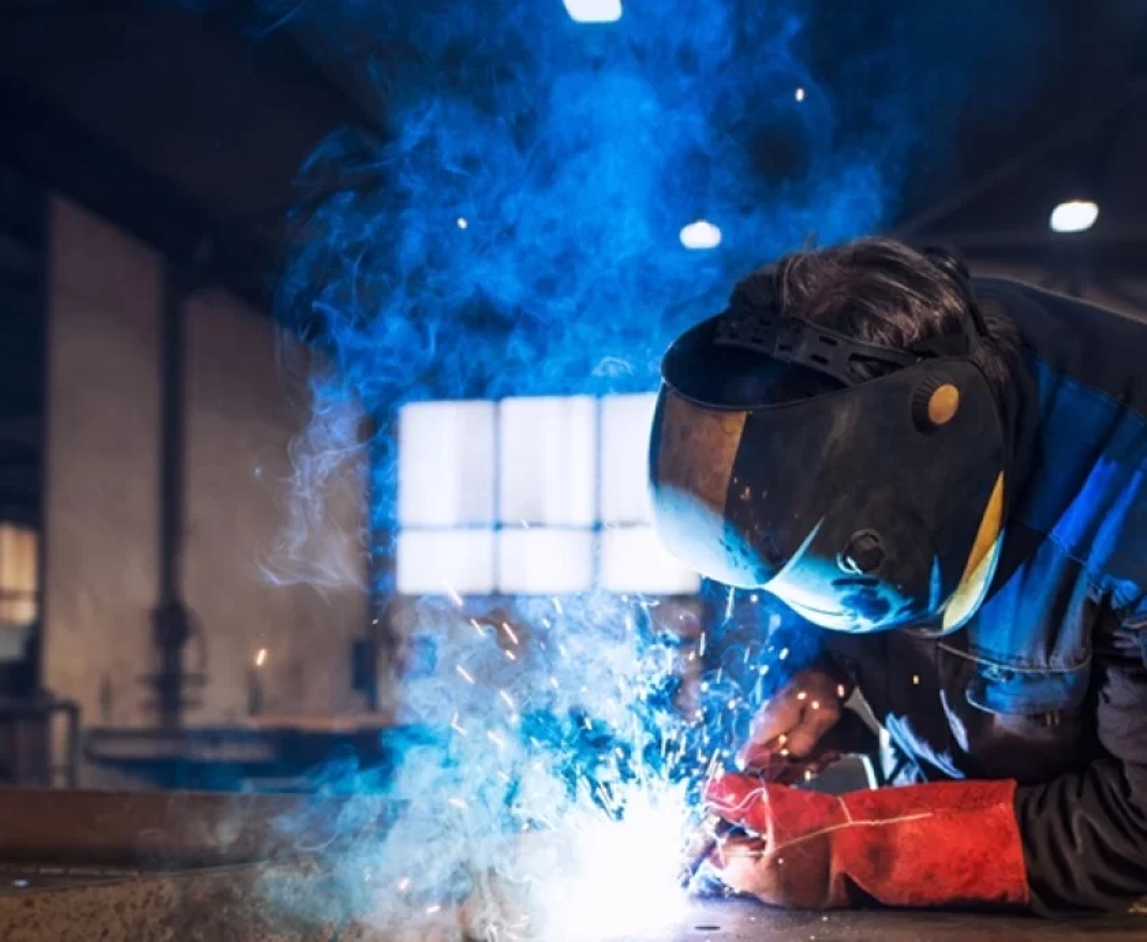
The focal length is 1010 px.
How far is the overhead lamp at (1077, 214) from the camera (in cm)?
536.7
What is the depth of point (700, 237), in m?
4.883
